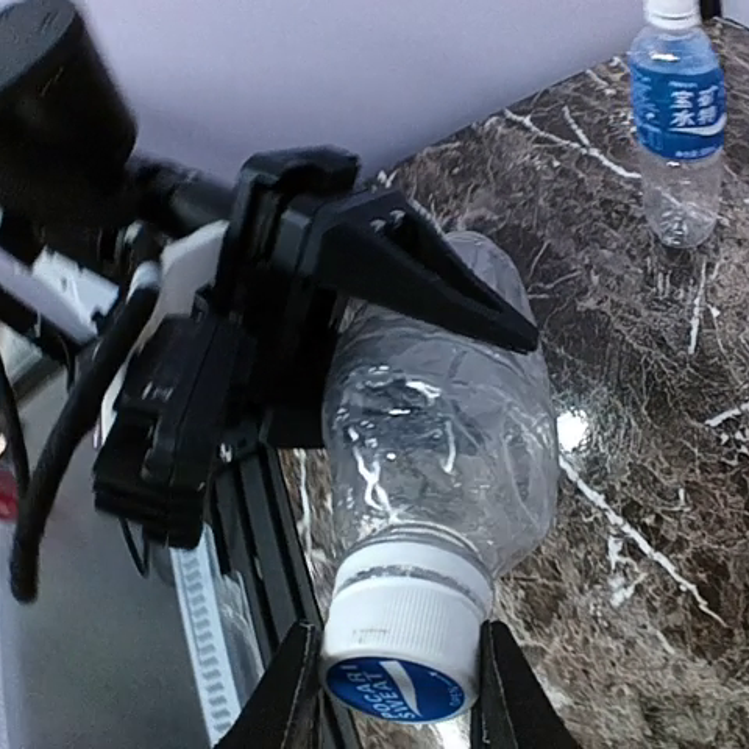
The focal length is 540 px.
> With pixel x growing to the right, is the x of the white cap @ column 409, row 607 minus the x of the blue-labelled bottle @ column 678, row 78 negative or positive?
negative
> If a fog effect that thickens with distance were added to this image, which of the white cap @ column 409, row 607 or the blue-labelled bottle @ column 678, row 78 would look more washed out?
the blue-labelled bottle
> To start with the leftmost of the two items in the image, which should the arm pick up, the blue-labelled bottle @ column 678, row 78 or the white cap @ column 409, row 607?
the white cap
